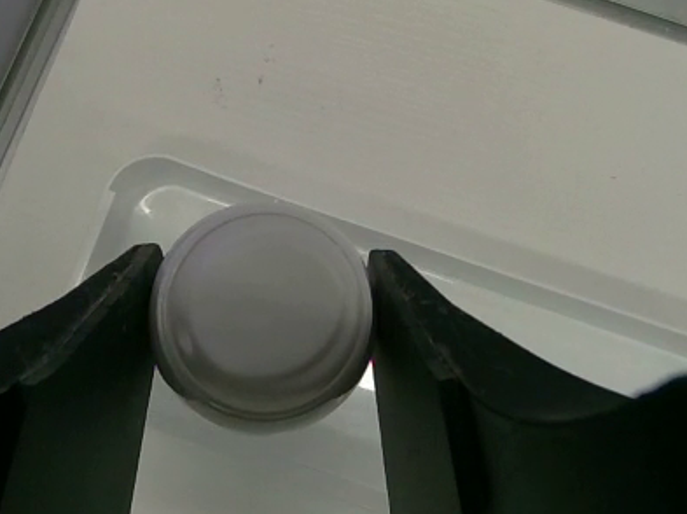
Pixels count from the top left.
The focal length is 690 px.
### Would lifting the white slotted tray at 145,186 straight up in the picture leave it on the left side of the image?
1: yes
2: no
1

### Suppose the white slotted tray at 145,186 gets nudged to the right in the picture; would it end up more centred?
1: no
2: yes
2

